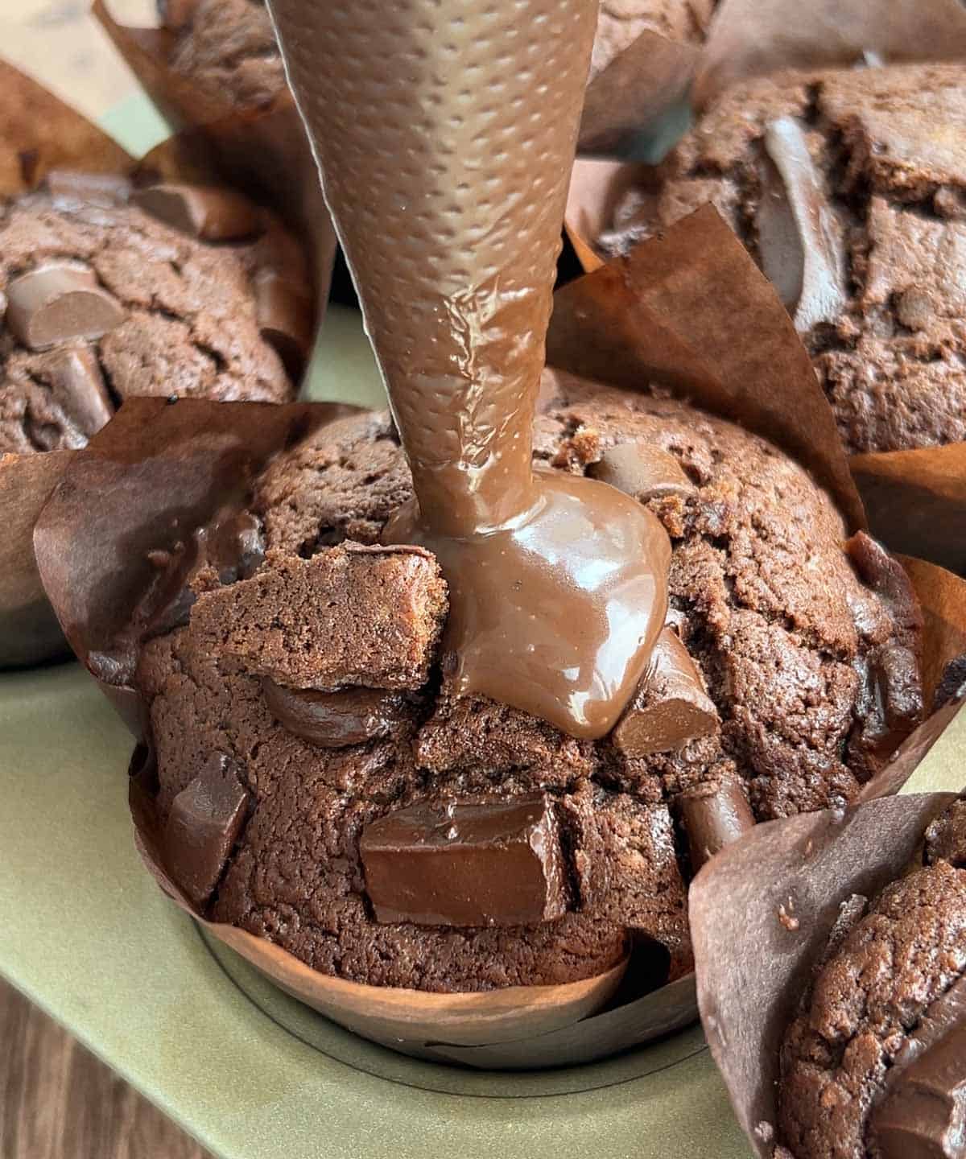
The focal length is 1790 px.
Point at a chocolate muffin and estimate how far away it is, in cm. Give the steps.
Position in the image: (493, 785)
Endpoints: (157, 779), (916, 623)
Size in the image = sqrt((916 - 157)^2 + (779 - 623)^2) = 775 px
Actual size: about 7.6 cm
Depth = focal length * actual size / size in the image = 1790 * 7.6 / 775 = 17.6 cm
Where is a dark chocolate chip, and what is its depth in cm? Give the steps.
Position in the image: (798, 231)
Endpoints: (779, 120), (816, 323)
Size in the image = sqrt((816 - 779)^2 + (323 - 120)^2) = 206 px
Actual size: about 2.5 cm
Depth = focal length * actual size / size in the image = 1790 * 2.5 / 206 = 21.7 cm
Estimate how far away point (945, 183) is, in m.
0.22
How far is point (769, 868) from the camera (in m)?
0.16
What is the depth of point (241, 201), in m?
0.24
